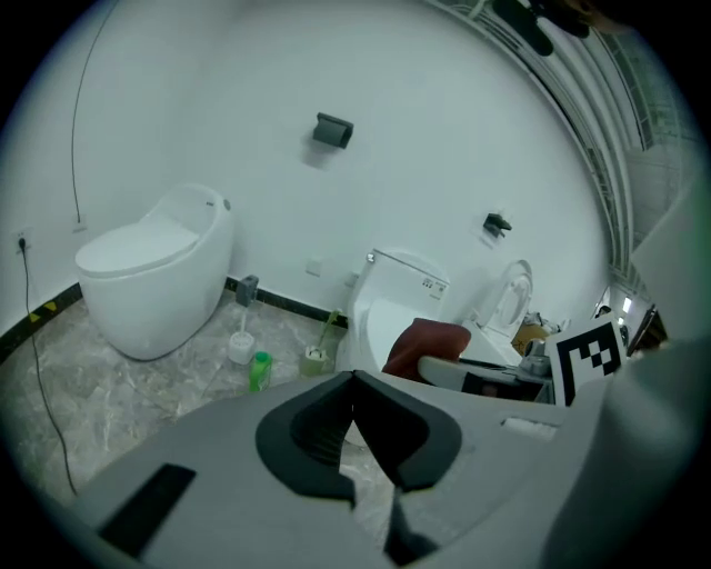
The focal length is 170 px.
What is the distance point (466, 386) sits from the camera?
122 millimetres

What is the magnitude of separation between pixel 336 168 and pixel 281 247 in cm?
53.8

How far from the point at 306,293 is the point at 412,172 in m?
0.97

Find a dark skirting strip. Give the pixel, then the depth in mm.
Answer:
(296, 305), 1063 mm

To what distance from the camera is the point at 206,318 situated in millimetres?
649

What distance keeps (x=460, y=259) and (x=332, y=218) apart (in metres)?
0.88

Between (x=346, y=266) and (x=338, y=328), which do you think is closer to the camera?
(x=346, y=266)

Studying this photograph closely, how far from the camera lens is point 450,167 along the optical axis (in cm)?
82.0

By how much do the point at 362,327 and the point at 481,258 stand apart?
110.1 cm

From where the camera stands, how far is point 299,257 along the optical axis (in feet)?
3.14

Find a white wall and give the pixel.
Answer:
(222, 89)

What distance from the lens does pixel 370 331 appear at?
0.43m

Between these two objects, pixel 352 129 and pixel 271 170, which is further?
pixel 271 170

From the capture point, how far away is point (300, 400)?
6.6 cm

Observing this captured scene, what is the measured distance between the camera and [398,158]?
793 millimetres

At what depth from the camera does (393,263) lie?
2.261ft

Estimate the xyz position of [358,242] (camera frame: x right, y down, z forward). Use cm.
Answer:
(0.9, -24.0, 95.7)

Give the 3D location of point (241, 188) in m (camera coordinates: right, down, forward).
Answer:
(-0.655, -0.547, 0.773)

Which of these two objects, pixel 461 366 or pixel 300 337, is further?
pixel 300 337
